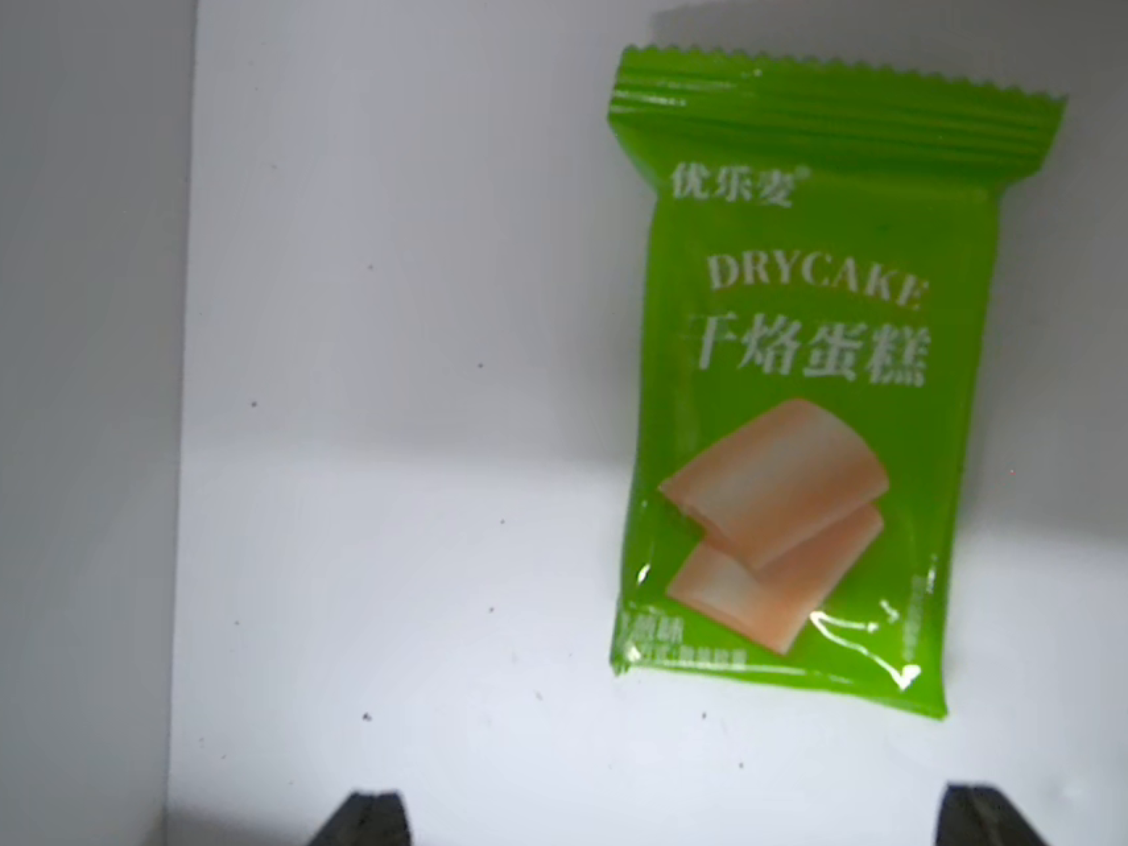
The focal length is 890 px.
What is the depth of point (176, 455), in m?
0.144
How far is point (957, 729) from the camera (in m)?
0.136
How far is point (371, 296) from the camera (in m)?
0.137
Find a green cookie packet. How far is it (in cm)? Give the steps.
Position in the image: (792, 386)
Endpoints: (751, 681), (843, 62)
Size in pixels = √((843 - 751)² + (681 - 62)²) = 626 px
Actual size ≈ 7.9 cm
Depth = focal length · actual size / size in pixels = 890 · 7.9 / 626 = 11.2 cm
